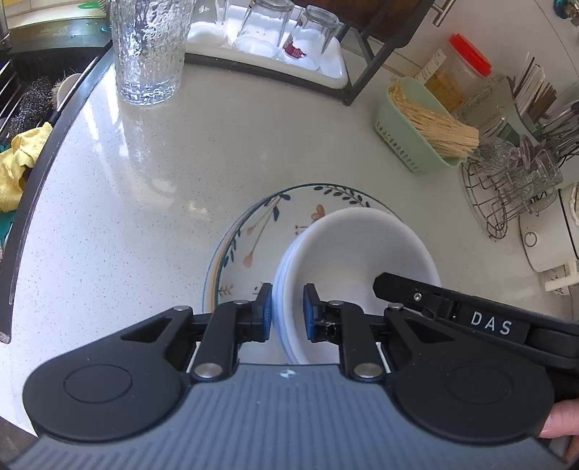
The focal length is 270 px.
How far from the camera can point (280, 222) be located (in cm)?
20.7

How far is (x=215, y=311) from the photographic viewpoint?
0.304ft

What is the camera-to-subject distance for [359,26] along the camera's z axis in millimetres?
293

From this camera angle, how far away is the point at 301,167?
0.905 ft

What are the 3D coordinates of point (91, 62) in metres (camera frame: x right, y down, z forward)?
(-0.269, -0.226, 0.242)

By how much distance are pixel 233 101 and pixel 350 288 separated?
0.753 feet

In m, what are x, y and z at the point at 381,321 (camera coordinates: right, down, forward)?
(0.035, 0.036, 0.095)

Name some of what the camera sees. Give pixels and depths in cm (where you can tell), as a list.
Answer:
- wire rack (507, 188)
- shallow flowered plate (261, 231): 19.6 cm
- tall textured glass (148, 50)
- pale speckled tabletop (152, 202): 20.9 cm
- green basket (415, 133): 27.8 cm

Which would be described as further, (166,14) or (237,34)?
(237,34)

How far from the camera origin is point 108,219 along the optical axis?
19.0cm

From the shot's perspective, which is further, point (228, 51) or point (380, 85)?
point (380, 85)

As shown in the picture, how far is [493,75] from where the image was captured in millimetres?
362

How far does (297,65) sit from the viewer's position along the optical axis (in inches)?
11.86

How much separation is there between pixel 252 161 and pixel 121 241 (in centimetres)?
14.2

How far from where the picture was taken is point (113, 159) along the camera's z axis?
0.21 m

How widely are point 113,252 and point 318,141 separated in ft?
0.79

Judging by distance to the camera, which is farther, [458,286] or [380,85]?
[380,85]

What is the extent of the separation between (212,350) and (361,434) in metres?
0.04
